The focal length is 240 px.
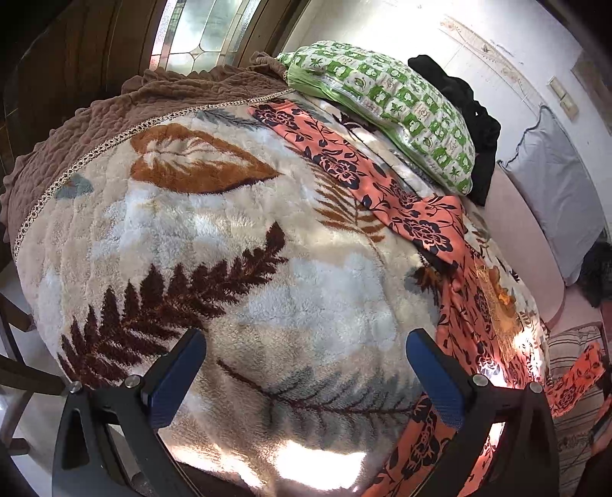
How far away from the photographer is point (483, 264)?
40.4 centimetres

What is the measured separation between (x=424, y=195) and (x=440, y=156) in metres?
0.12

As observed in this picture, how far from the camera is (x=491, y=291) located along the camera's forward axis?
1.242 feet

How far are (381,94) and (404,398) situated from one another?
0.50 m

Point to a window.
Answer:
[206,34]

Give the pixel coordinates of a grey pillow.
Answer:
(554,190)

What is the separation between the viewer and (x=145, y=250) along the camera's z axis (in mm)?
133

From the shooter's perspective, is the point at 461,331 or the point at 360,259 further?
the point at 461,331

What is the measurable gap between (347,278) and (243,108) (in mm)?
301

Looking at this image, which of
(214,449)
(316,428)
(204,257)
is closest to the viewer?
(214,449)

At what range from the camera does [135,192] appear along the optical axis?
146mm

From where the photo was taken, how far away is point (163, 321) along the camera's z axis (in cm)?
12.0

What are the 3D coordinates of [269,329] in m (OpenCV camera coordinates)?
(-0.024, 0.044, 0.151)

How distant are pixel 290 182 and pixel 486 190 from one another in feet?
1.96

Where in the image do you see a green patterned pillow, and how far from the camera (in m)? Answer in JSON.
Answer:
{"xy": [386, 111], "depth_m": 0.385}

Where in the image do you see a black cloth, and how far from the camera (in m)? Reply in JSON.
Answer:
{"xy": [474, 126], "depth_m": 0.448}

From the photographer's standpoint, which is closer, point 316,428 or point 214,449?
point 214,449

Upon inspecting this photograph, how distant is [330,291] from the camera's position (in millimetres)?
184

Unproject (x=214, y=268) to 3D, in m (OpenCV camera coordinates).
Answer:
(-0.063, 0.004, 0.154)

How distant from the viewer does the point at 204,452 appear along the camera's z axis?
91mm

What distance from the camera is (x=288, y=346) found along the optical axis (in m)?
0.15

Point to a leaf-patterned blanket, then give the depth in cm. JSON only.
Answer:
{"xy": [237, 237], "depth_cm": 17.5}
